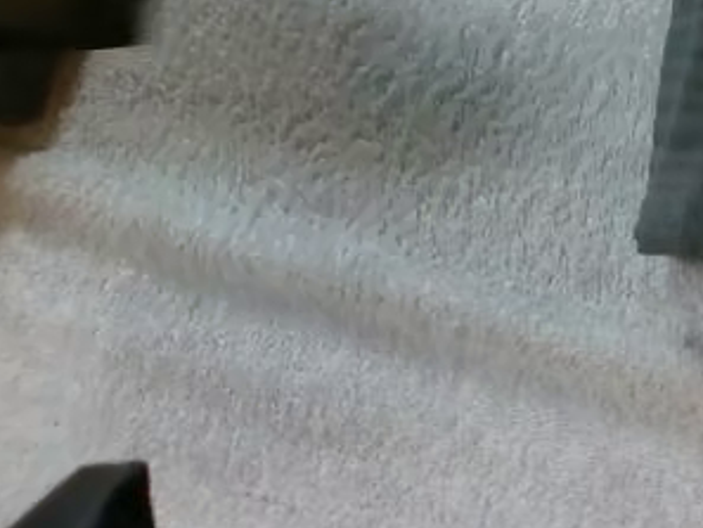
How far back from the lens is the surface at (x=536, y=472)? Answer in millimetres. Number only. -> 399
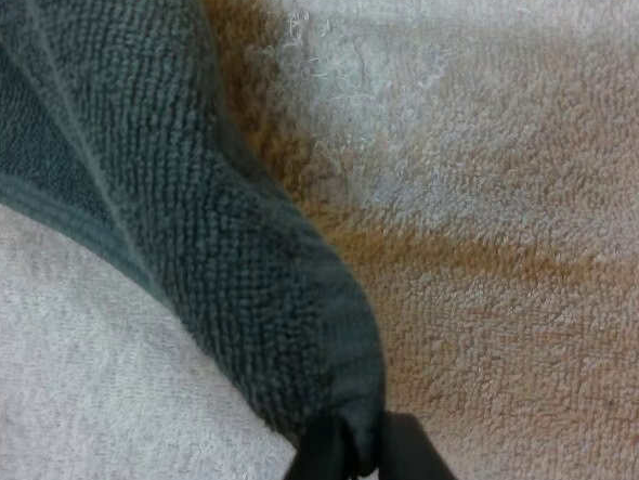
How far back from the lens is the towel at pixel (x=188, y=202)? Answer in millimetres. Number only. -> 142
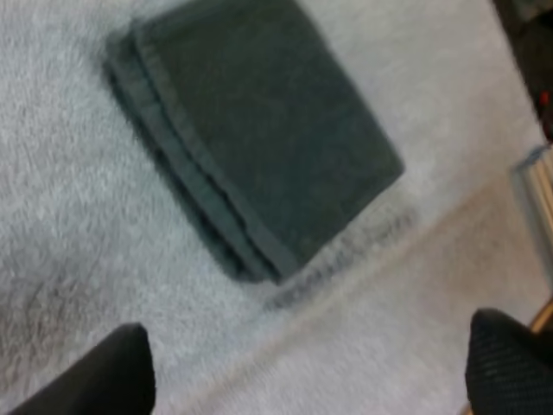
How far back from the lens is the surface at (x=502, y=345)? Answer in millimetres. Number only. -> 81
